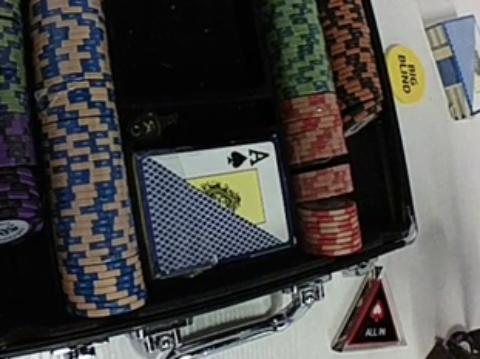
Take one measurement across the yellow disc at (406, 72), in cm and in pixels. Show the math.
Actual size: about 4.9 cm
Edge pixels: (400, 45), (413, 103)
Size in the image = sqrt((413 - 400)^2 + (103 - 45)^2) = 59 px
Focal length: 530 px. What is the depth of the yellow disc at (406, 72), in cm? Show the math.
Distance from the camera = focal length * actual size / size in the image = 530 * 4.9 / 59 = 44.0 cm
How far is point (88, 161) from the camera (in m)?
0.232
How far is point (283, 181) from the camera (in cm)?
30.4
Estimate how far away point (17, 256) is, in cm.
24.0
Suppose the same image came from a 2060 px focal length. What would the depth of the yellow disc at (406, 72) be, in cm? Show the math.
Distance from the camera = focal length * actual size / size in the image = 2060 * 4.9 / 59 = 171.1 cm
